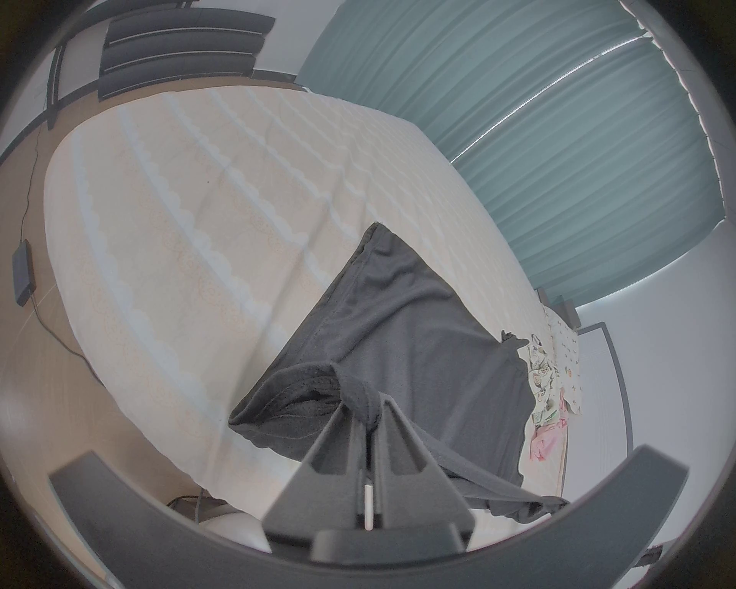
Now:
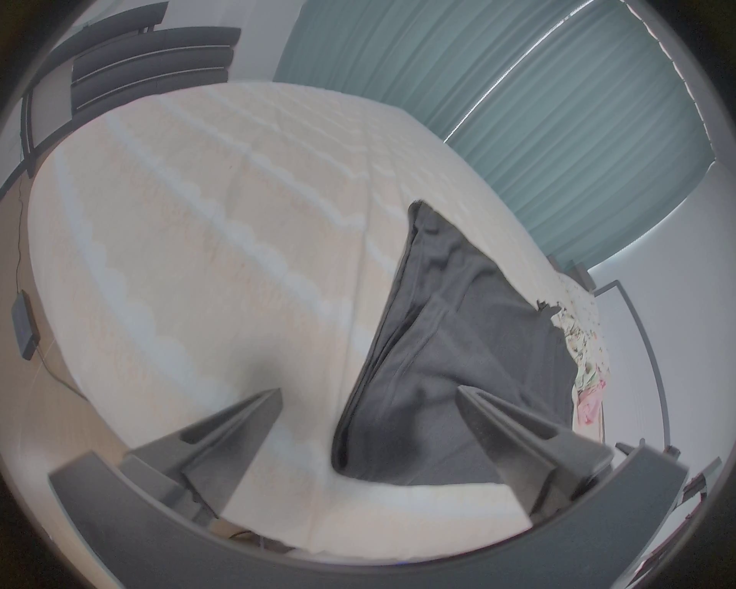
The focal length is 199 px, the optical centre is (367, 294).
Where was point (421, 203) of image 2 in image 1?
[378, 225]
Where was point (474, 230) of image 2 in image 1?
[443, 254]
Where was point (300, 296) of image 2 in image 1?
[235, 296]
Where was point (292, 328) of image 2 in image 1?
[223, 318]
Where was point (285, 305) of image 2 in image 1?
[221, 300]
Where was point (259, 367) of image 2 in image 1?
[194, 341]
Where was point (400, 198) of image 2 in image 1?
[360, 218]
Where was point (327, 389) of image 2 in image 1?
[238, 367]
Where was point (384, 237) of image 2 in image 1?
[327, 254]
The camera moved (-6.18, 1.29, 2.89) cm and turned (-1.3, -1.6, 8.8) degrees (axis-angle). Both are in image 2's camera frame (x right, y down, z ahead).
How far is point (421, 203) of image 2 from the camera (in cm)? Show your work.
Same point in image 1: (378, 225)
Lens distortion: too large to triangulate
Depth ≈ 24.8 cm
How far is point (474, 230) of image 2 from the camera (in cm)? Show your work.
Same point in image 1: (443, 254)
Lens distortion: too large to triangulate
Depth ≈ 35.8 cm
